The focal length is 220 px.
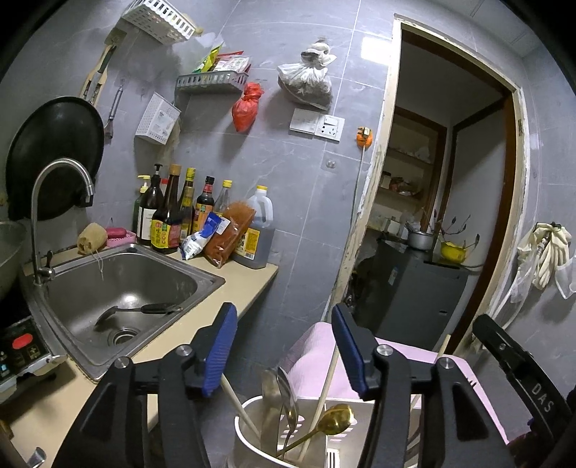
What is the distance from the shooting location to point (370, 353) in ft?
0.248

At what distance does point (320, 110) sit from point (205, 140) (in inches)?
16.99

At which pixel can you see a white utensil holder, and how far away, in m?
(252, 432), 0.119 m

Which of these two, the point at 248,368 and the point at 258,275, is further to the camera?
the point at 248,368

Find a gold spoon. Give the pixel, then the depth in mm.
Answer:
(333, 417), 129 mm

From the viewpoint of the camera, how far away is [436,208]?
5.351 ft

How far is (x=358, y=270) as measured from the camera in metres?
1.717

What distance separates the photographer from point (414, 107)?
148.0cm

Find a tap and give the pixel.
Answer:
[35,210]

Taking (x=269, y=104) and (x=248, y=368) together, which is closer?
(x=269, y=104)

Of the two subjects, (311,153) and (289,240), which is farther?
(289,240)

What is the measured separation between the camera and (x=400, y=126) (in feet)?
5.479

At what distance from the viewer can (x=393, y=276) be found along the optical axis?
1138mm

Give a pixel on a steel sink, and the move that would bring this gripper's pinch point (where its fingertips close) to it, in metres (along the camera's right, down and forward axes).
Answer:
[118, 284], offset (-0.486, 0.064, 0.384)

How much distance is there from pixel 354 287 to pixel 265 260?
1.239 m

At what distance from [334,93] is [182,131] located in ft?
1.950

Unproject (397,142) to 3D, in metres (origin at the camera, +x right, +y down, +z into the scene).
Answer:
(1.067, -1.027, 1.713)

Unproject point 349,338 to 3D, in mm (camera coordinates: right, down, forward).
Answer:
(28, 38, 88)

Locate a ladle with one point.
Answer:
[157,308]

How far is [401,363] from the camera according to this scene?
0.067 metres

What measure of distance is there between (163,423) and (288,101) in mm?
821

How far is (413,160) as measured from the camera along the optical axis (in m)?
1.689
